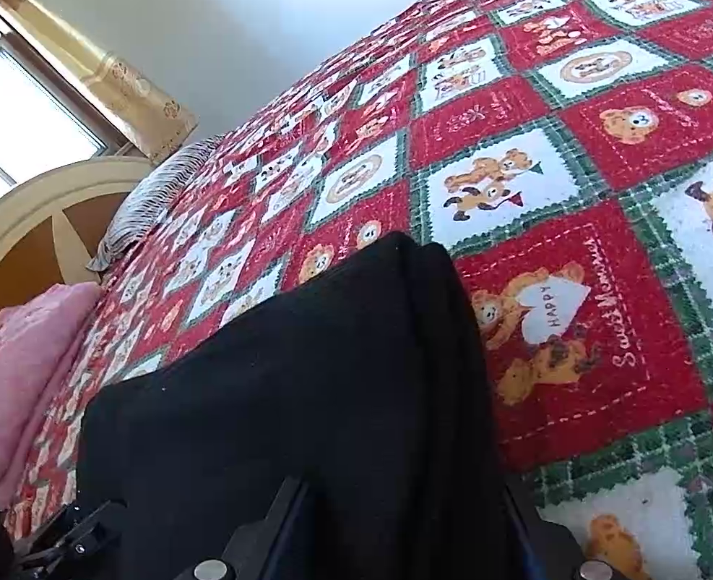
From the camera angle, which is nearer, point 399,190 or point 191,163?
point 399,190

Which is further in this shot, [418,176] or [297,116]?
[297,116]

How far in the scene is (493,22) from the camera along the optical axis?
16.71 inches

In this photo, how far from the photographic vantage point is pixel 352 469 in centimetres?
11.1

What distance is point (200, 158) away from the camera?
4.818ft

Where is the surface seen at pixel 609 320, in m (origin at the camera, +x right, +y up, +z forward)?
(0.073, -0.006, 0.114)

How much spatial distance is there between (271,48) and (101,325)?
75.04 inches

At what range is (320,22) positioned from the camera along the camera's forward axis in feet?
6.619

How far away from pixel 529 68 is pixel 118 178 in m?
1.771

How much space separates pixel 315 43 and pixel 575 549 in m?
2.462

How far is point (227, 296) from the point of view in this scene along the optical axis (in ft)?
1.184

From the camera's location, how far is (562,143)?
19.3 cm

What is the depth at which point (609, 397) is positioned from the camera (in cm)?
9.9

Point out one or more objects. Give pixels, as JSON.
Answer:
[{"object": "pink pillow", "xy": [12, 370]}, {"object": "pants", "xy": [309, 421]}]

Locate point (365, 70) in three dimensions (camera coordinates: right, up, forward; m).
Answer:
(0.007, 0.328, 0.605)

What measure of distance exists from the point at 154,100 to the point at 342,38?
97.9 cm

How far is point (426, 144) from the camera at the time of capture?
0.289 meters

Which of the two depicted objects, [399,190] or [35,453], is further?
[35,453]
